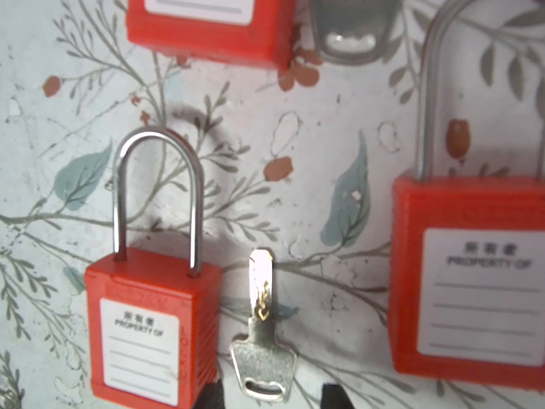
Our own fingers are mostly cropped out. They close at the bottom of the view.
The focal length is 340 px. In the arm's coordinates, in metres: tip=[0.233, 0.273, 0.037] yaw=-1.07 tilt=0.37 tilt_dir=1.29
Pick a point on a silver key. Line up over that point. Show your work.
Silver key: pixel (264, 363)
Going straight down, the gripper lands at: (286, 355)
Error right in the picture ≈ -0.007 m
Error up in the picture ≈ -0.005 m
Picture right, in the arm's axes = (cos(yaw), sin(yaw)) = (cos(-1.07), sin(-1.07)) = (0.480, -0.877)
Picture up, in the arm's axes = (-sin(yaw), cos(yaw)) = (0.877, 0.480)
Move = error right * picture right + error up * picture up = -0.007 * (0.480, -0.877) + (-0.005) * (0.877, 0.480) = (-0.008, 0.004) m
Target = tip + move = (0.233, 0.273) + (-0.008, 0.004) = (0.225, 0.277) m
Length of the move = sqrt((-0.008)^2 + 0.004^2) = 0.009 m
Lined up before moving (within 0.02 m)? 0.009 < 0.02, so yes
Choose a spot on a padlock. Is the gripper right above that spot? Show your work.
Padlock: pixel (490, 239)
Going straight down, the gripper lands at: (286, 355)
Error right in the picture ≈ 0.050 m
Error up in the picture ≈ 0.048 m
Picture right, in the arm's axes = (cos(yaw), sin(yaw)) = (cos(-1.07), sin(-1.07)) = (0.480, -0.877)
Picture up, in the arm's axes = (-sin(yaw), cos(yaw)) = (0.877, 0.480)
Move = error right * picture right + error up * picture up = 0.050 * (0.480, -0.877) + 0.048 * (0.877, 0.480) = (0.066, -0.021) m
Target = tip + move = (0.233, 0.273) + (0.066, -0.021) = (0.299, 0.252) m
Length of the move = sqrt(0.066^2 + (-0.021)^2) = 0.069 m
Lined up (within 0.02 m)? 0.069 >= 0.02, so no
